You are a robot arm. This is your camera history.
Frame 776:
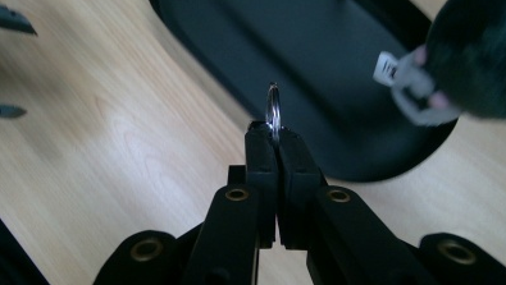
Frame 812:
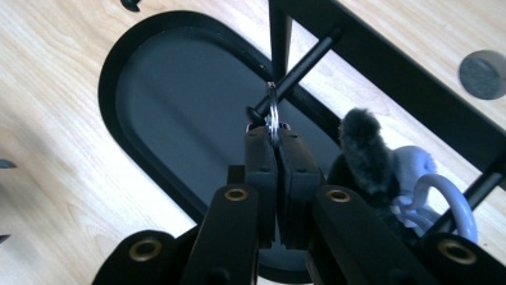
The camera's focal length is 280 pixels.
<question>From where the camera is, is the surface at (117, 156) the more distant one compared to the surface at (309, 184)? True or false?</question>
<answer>True</answer>
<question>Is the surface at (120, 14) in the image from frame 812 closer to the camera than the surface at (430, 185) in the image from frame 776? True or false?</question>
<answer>False</answer>
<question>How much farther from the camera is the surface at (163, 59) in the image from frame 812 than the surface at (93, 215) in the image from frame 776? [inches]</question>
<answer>1.8in</answer>
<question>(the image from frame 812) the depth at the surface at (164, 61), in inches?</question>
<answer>11.5in</answer>
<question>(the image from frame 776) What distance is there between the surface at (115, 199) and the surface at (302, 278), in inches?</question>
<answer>6.9in</answer>
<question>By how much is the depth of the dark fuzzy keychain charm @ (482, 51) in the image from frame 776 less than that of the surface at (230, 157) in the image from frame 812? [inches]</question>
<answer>6.2in</answer>
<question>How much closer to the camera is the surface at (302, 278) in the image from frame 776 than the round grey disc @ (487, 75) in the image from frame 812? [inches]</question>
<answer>1.5in</answer>
